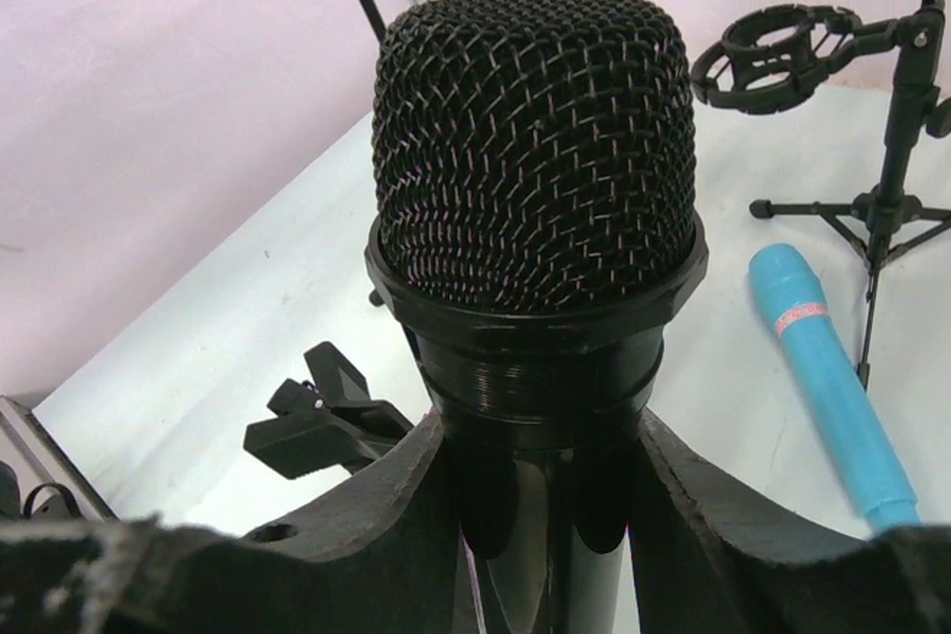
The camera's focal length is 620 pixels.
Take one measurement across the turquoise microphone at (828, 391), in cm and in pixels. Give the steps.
Real size ≈ 3.3 cm
Opposite edges: (807, 401), (856, 378)
Apparent size = √((856 - 807)² + (401 - 378)²) = 54 px
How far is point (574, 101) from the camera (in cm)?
7.1
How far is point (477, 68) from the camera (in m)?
0.071
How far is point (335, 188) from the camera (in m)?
0.739
